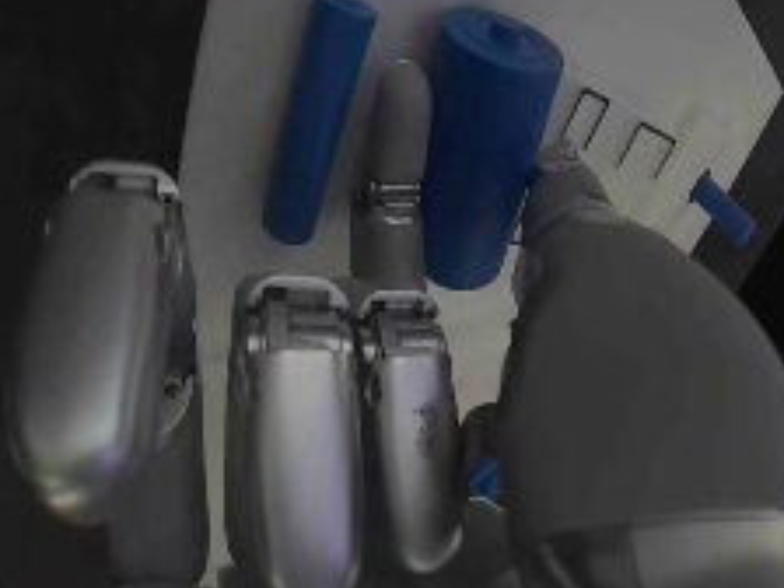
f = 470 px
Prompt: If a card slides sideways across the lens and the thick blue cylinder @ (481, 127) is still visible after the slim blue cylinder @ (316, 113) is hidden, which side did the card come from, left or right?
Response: left

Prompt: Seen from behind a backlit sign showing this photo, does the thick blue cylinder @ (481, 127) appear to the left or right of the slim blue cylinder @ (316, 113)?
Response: left

